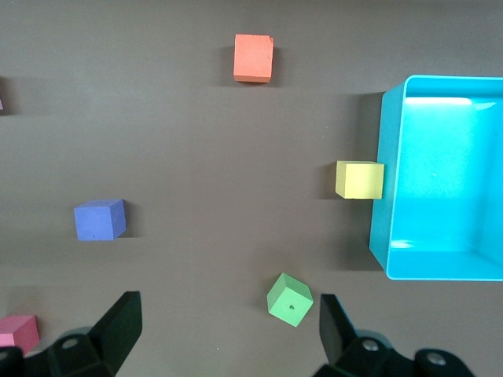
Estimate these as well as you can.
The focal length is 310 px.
**How far ahead of the fingertips, along the approach axis, is the blue block near 100,219 in centimeters? Tell me briefly.**
It's 35.3 cm.

**Would lining up on the blue block near 100,219 mean heading right? (Y/N)**
N.

